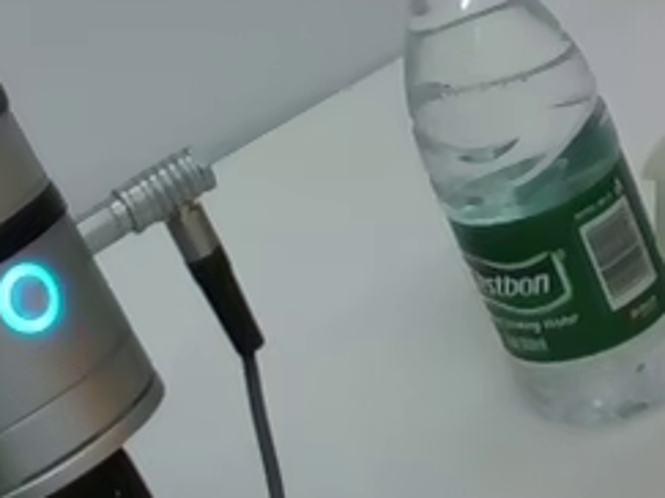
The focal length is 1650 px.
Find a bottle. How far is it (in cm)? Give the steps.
Position in the image: (515, 138)
Opposite edges: (435, 192), (611, 122)
Apparent size = √((611 − 435)² + (192 − 122)²) = 189 px
Actual size ≈ 5.8 cm
Depth = focal length × actual size ÷ apparent size = 1650 × 5.8 ÷ 189 = 50.6 cm
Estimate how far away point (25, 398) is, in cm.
33.6
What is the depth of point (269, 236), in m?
0.822
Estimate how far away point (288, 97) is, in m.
0.975
